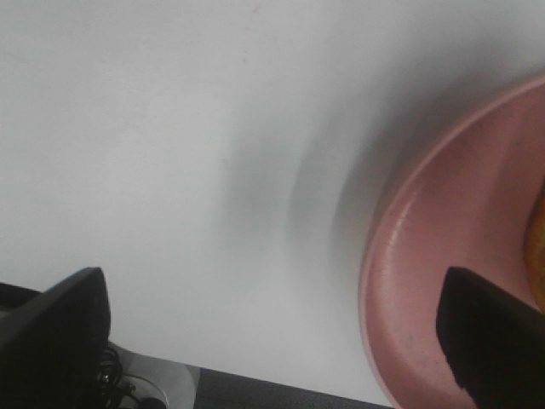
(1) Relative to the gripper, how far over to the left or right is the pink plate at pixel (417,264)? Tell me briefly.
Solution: From here, 7.7 cm to the right.
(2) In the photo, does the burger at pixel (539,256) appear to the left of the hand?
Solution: No
